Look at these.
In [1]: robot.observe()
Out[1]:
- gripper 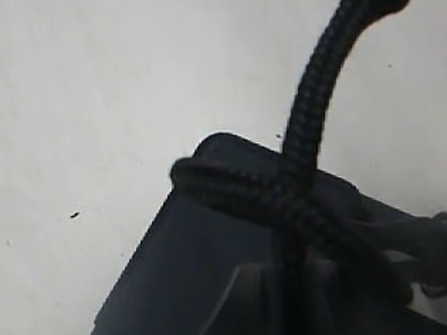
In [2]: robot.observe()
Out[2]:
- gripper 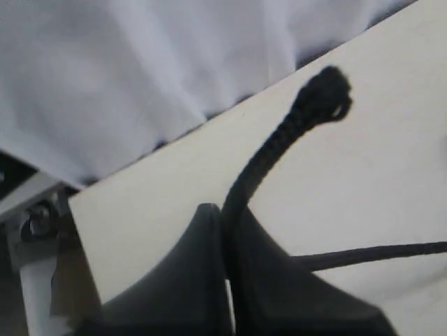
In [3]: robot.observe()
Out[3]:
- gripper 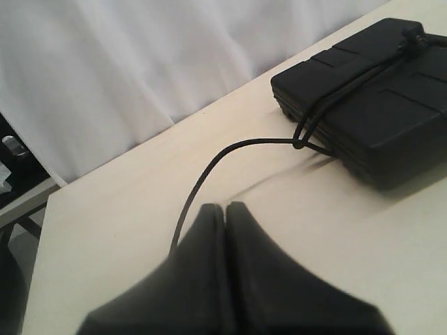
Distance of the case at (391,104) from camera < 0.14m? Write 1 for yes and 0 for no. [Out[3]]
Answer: 0
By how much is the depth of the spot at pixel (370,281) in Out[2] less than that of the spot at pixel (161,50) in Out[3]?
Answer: 0.175m
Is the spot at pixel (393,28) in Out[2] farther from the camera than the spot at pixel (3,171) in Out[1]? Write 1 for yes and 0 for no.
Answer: 1
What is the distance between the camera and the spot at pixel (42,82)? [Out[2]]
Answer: 0.364m
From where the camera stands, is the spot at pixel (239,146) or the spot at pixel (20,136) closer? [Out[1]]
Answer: the spot at pixel (239,146)
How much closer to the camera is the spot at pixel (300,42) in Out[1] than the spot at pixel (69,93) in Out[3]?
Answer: 0.206m
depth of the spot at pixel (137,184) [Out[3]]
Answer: 0.560m
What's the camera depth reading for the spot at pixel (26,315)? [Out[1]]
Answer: 0.361m
